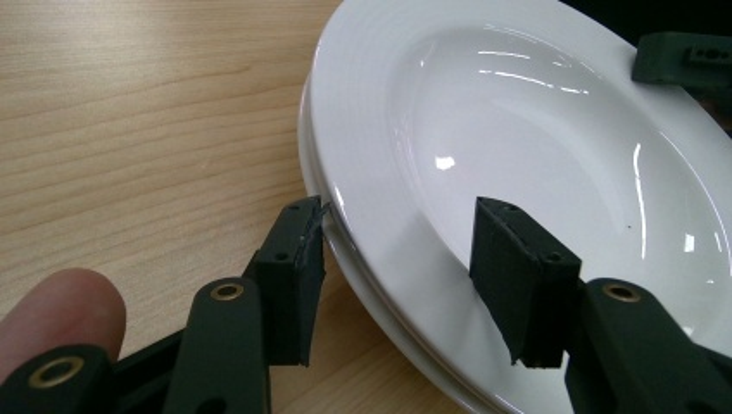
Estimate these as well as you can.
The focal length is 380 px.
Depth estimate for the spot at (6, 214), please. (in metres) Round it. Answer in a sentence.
Measured from the camera, the spot at (6, 214) is 0.11 metres away.
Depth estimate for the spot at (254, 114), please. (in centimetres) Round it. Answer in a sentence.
Looking through the camera, the spot at (254, 114) is about 17 centimetres away.
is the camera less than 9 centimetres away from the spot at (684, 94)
No.
